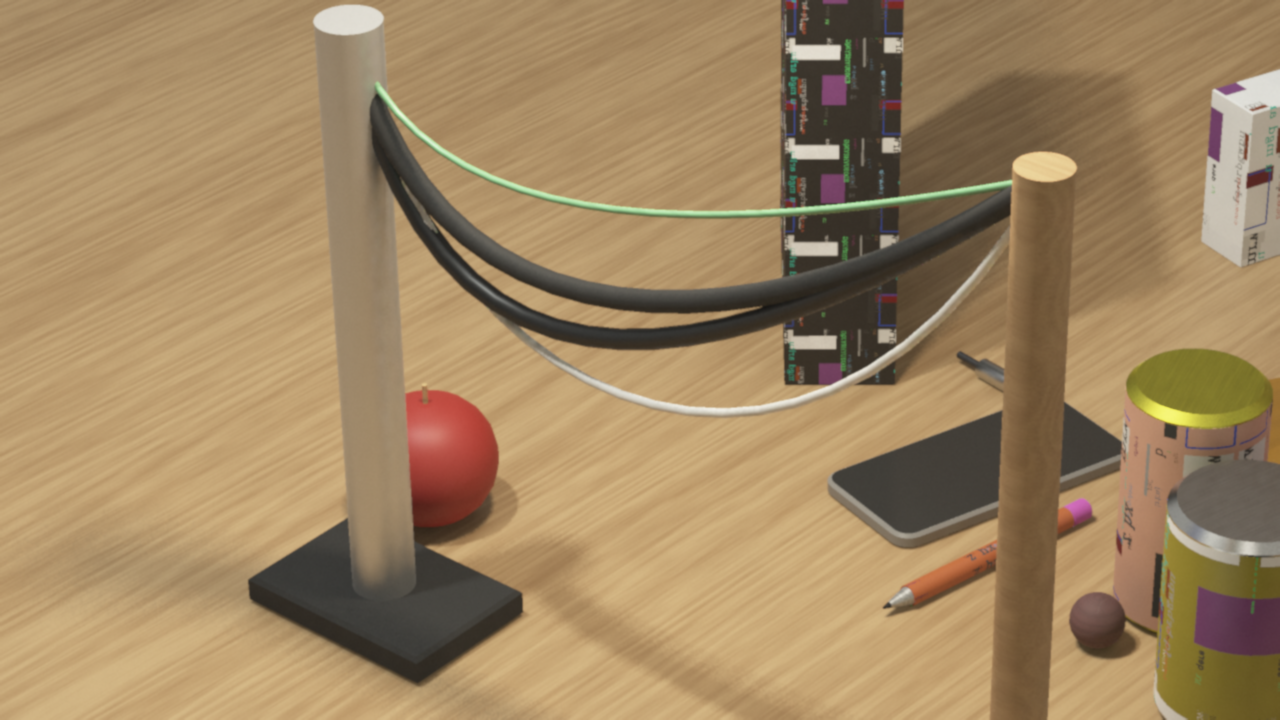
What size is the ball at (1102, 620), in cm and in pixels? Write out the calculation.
Actual span ≈ 2.5 cm
Edges: (1069, 620), (1125, 620)
Span in the image = 1125 - 1069 = 56 px
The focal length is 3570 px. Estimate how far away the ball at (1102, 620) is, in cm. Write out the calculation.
Distance = focal length · actual span / span in the image = 3570 · 2.5 / 56 = 159.4 cm
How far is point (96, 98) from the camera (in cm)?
215.0
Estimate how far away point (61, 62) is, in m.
2.193
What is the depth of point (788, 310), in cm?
141.7
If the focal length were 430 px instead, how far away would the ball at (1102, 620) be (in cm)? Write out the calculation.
Distance = focal length · actual span / span in the image = 430 · 2.5 / 56 = 19.2 cm
